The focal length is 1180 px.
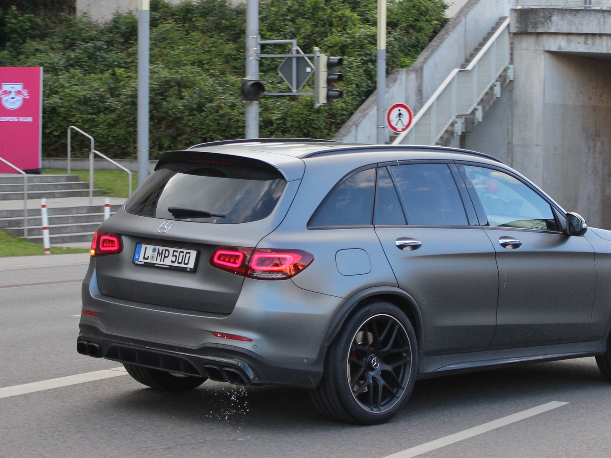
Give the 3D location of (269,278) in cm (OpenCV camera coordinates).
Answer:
(-20, 29, 676)

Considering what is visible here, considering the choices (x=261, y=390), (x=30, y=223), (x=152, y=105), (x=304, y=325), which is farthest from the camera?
(x=152, y=105)

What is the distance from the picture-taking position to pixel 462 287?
7572 millimetres

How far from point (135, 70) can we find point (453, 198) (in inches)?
1079

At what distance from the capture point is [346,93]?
32449 millimetres

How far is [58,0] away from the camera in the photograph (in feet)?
133

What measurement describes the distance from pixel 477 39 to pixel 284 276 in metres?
29.5

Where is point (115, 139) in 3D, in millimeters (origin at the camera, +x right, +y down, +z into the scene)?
(-5200, -2457, 32439)

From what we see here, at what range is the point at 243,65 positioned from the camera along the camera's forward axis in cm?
3414

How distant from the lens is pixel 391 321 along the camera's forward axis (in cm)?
717

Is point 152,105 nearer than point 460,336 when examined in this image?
No

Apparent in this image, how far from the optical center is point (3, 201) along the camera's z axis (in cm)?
2442

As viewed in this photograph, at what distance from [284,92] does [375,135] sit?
10.4 ft

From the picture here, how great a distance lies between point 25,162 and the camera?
26486mm

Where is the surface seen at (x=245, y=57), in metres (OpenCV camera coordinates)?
(-1.53, -4.41, 30.36)

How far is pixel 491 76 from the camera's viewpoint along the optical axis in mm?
33001

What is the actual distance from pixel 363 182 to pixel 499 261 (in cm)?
115

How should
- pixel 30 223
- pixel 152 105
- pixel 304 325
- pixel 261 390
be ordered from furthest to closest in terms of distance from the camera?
1. pixel 152 105
2. pixel 30 223
3. pixel 261 390
4. pixel 304 325

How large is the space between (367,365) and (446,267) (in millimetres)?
878

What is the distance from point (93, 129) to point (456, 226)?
85.0ft

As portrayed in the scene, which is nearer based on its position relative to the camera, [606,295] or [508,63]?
[606,295]

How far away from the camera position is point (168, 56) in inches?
1359

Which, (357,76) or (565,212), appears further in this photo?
(357,76)
